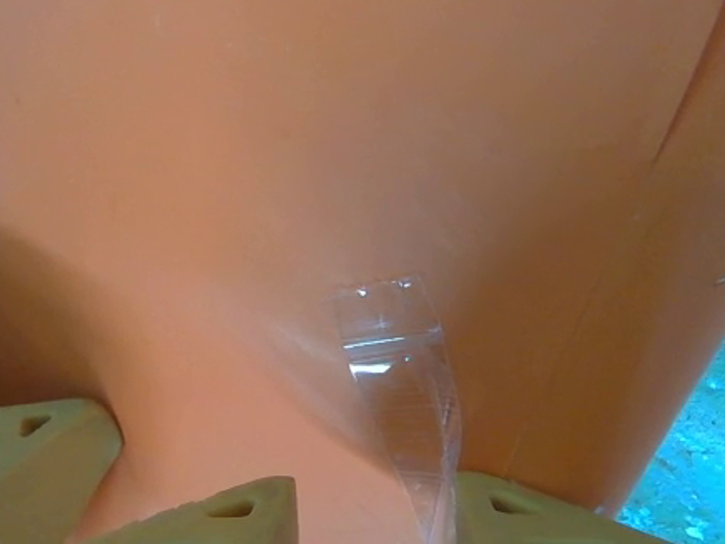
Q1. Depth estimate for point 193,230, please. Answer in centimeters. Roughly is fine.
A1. 11 cm

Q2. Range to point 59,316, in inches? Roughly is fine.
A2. 5 in

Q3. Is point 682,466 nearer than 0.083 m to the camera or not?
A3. No

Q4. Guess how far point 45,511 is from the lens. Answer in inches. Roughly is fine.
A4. 5 in

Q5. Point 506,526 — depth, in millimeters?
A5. 75 mm

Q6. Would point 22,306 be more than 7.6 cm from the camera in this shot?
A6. Yes

